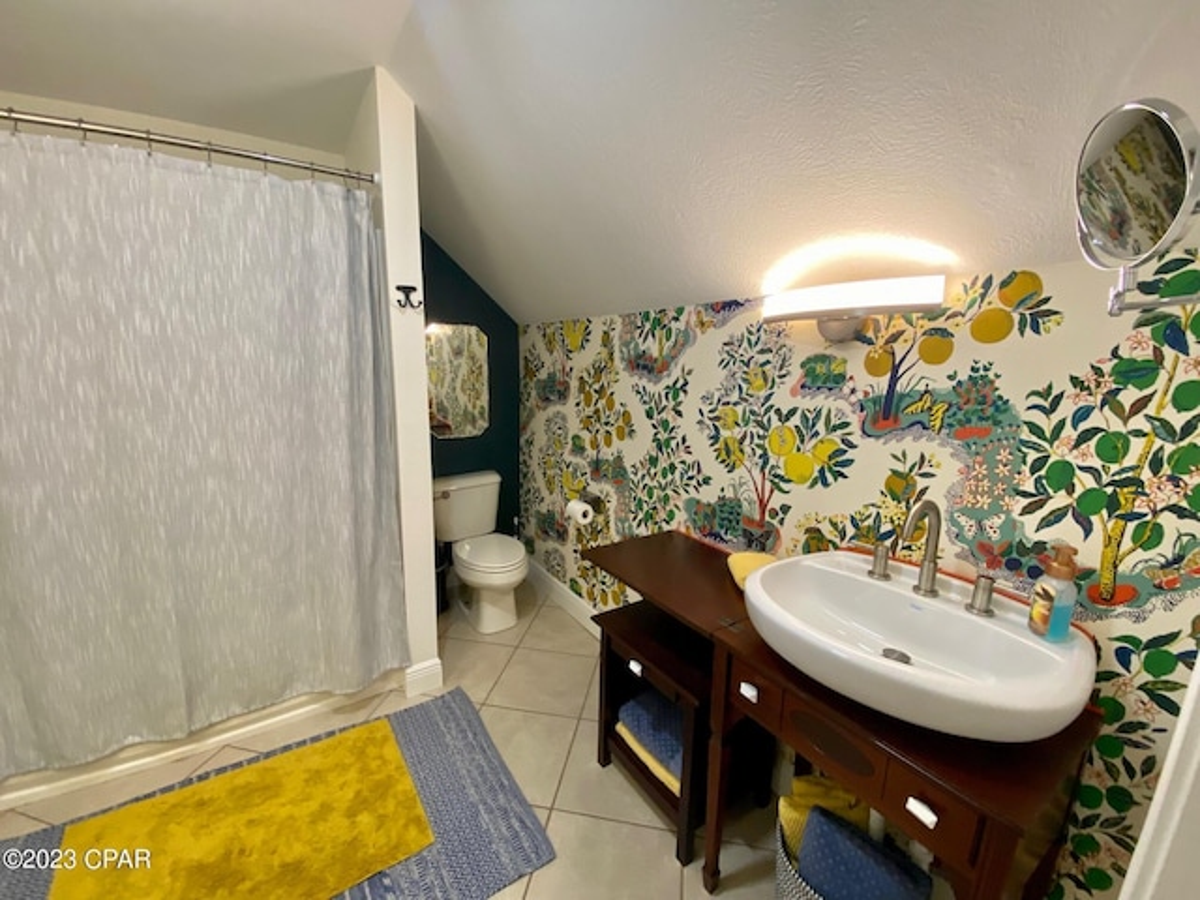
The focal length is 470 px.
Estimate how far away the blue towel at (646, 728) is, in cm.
144.1
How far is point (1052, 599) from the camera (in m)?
0.863
